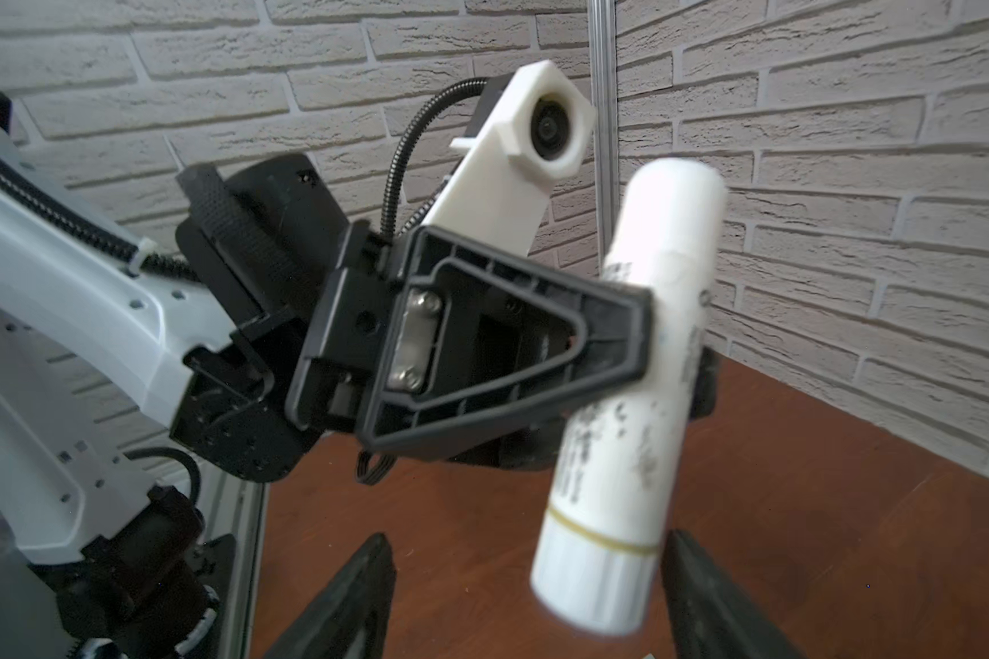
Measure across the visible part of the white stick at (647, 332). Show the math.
Real size ~ 8.9 cm
Edges: (581, 628), (686, 159)
Apparent size = sqrt((686 - 581)**2 + (628 - 159)**2) = 481 px
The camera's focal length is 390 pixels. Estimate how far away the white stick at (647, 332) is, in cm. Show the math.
Distance = focal length * real size / apparent size = 390 * 8.9 / 481 = 7.2 cm
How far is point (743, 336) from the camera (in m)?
0.639
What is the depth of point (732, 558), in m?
0.364
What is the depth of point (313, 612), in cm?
6.9
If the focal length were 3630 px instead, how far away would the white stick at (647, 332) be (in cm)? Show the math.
Distance = focal length * real size / apparent size = 3630 * 8.9 / 481 = 67.2 cm
